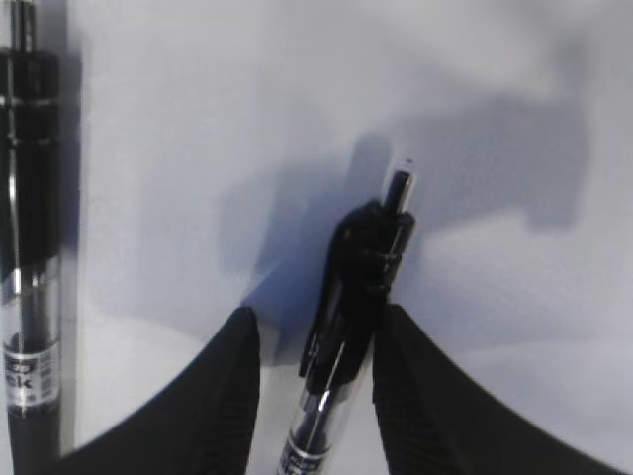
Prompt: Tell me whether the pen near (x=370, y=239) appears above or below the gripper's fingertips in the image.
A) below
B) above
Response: B) above

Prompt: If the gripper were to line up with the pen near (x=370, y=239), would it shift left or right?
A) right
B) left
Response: A) right

